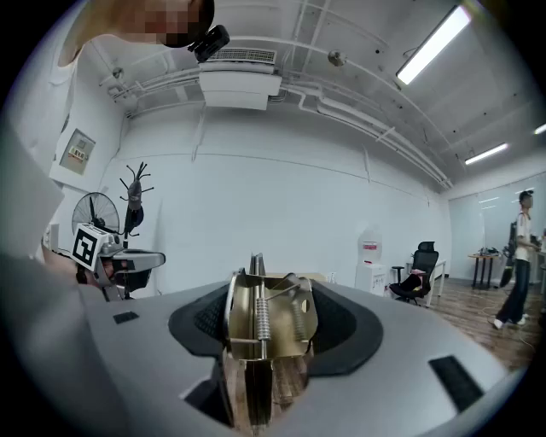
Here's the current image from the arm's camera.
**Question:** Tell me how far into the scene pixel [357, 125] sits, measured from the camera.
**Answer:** approximately 1.46 metres

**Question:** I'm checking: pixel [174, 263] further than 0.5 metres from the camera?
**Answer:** yes

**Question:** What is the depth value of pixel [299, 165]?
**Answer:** approximately 1.67 metres

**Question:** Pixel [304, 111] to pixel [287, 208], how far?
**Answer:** approximately 1.79 metres

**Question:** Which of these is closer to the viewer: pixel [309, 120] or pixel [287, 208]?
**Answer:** pixel [287, 208]

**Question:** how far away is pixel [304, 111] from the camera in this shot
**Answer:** approximately 1.82 metres

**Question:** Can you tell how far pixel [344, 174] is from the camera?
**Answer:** approximately 1.76 metres

